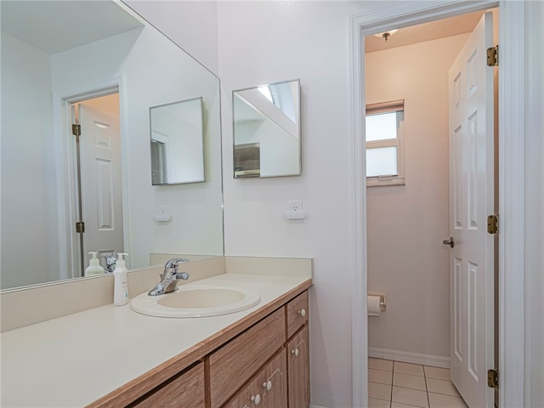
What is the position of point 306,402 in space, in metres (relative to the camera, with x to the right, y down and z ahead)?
(0.17, 0.98, 1.55)

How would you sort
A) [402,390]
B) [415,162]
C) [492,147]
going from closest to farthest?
1. [492,147]
2. [402,390]
3. [415,162]

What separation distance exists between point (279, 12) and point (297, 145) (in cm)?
76

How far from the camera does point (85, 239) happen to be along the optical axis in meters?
1.09

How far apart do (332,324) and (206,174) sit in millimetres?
1063

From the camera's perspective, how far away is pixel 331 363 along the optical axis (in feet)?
5.31

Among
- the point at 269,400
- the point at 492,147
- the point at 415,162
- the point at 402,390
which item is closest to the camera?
the point at 269,400

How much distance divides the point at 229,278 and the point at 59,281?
31.5 inches

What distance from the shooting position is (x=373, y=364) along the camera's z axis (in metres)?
2.33

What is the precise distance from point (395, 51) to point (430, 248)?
4.89 feet

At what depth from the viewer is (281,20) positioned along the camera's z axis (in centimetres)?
172

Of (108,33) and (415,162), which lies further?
(415,162)

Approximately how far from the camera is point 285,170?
5.54 ft

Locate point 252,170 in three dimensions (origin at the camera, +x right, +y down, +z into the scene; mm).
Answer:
(-112, -188, 1762)

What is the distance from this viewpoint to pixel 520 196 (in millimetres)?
1371

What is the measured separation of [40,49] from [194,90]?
827 millimetres

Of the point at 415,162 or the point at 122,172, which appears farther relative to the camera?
the point at 415,162

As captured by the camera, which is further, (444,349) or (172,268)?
(444,349)

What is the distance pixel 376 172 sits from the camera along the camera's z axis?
247cm

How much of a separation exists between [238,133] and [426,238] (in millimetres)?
1553

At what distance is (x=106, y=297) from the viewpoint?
1111 millimetres

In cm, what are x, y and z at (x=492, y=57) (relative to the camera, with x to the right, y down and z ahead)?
(105, -70, 151)

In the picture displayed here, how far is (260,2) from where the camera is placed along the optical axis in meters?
1.77
